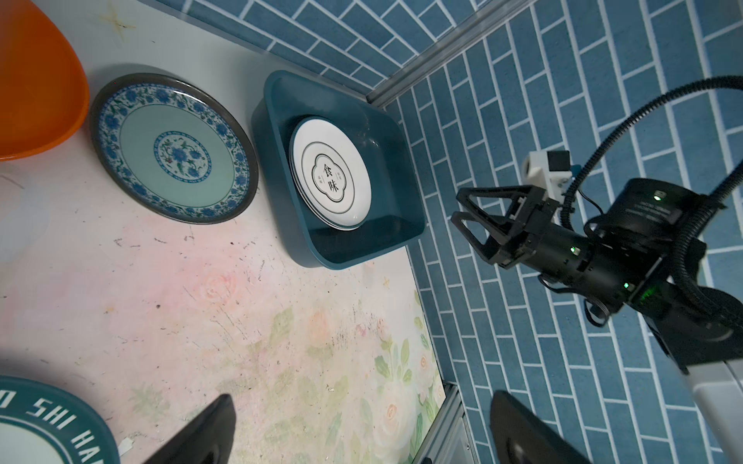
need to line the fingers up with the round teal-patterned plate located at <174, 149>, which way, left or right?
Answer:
left
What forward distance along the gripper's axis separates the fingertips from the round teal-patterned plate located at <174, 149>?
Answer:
0.237 metres
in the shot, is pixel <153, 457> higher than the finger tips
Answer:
no
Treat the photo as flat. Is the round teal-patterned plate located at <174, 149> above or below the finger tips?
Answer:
above
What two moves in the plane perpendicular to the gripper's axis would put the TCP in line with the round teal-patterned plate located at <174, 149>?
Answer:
left by 0.197 metres; up by 0.057 metres
